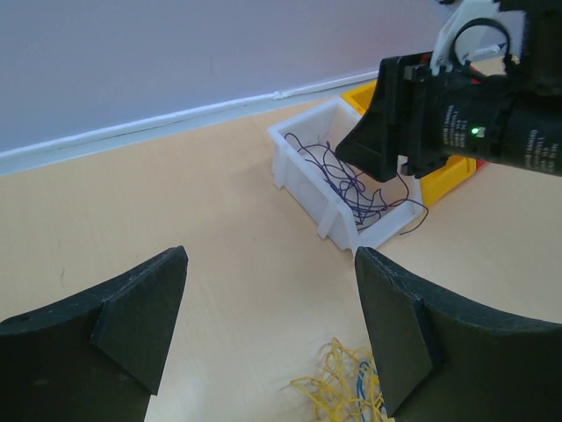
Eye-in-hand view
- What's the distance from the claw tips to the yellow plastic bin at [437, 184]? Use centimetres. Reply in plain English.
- The gap between the jaw tips and the yellow plastic bin at [437, 184] is about 35.8 cm.
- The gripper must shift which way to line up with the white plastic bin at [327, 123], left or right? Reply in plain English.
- With the gripper as reference, the white plastic bin at [327, 123] sits to the right.
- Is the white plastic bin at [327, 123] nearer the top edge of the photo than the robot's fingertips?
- Yes.
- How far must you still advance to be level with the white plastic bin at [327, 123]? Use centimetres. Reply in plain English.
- Along where the gripper points, the separation between its tips and the white plastic bin at [327, 123] is 30.9 cm.
